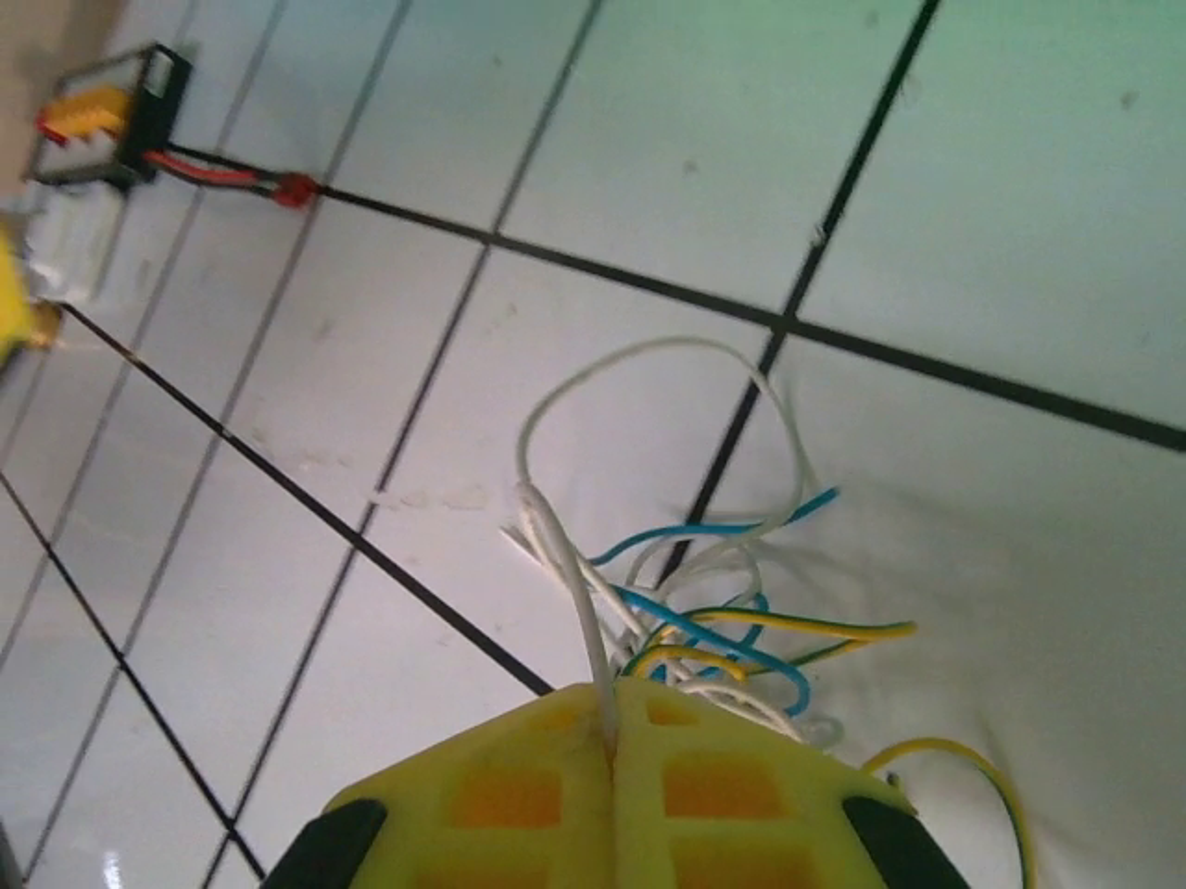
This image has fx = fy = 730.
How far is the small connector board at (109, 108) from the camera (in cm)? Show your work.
True span ≈ 7.0 cm
Edge pixels: (88, 181), (126, 53)
Span in pixels = √((126 − 88)² + (181 − 53)²) = 134 px
Distance from the camera = focal length × true span / span in pixels = 730 × 7.0 / 134 = 38.1 cm
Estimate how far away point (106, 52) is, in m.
0.454
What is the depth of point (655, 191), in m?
0.188
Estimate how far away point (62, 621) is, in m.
0.322
